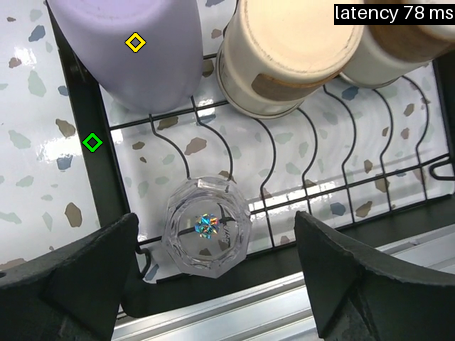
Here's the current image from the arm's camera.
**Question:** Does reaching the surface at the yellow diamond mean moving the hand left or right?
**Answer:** left

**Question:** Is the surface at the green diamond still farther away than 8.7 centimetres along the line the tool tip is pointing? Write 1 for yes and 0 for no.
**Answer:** 0

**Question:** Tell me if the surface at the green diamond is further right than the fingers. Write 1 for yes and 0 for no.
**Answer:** 0

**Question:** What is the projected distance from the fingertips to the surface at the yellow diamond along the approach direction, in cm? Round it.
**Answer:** 3

